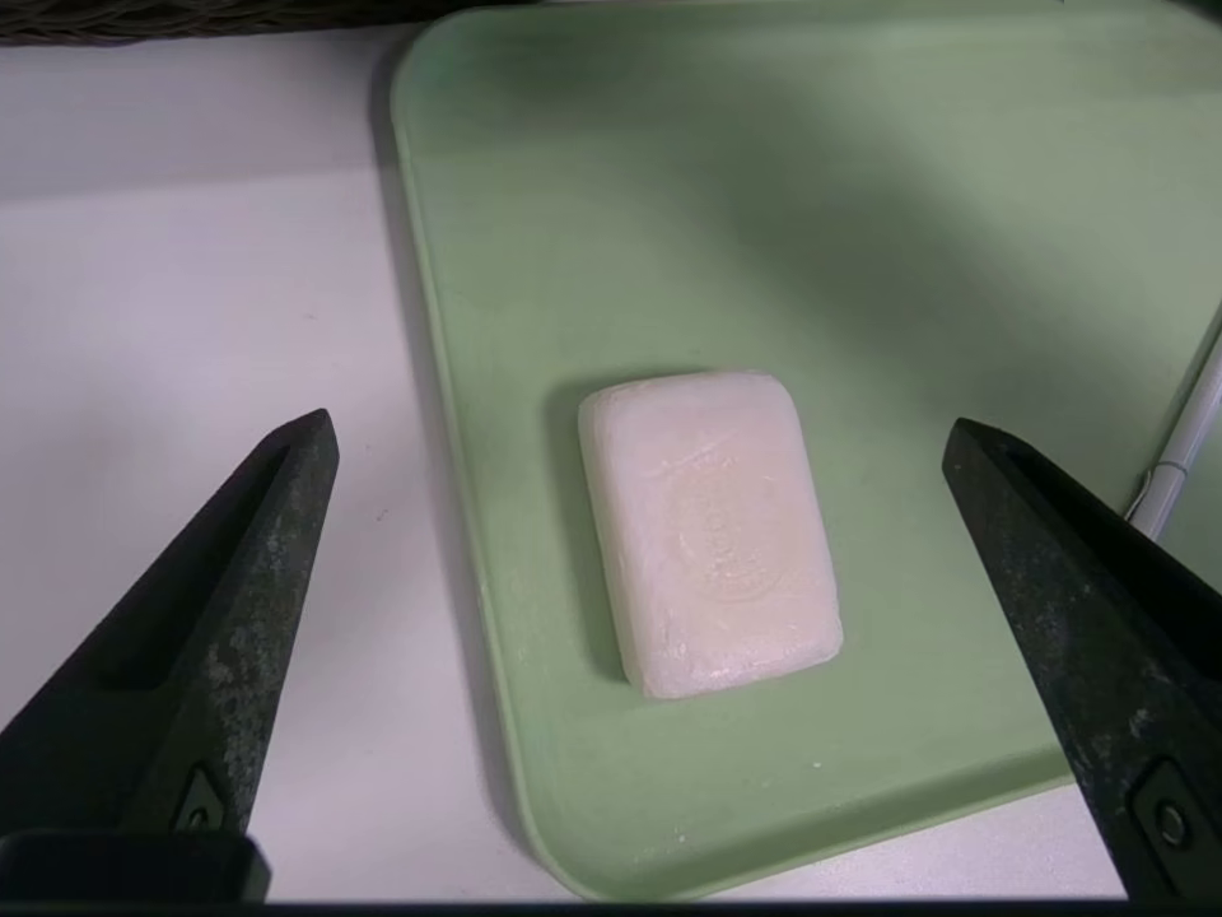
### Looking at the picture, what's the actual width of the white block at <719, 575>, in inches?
2.4 in

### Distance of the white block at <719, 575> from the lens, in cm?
21.9 cm

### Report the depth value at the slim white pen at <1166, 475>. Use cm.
27.5 cm

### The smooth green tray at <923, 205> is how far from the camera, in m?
0.287 m

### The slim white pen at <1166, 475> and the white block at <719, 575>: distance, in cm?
17.3 cm

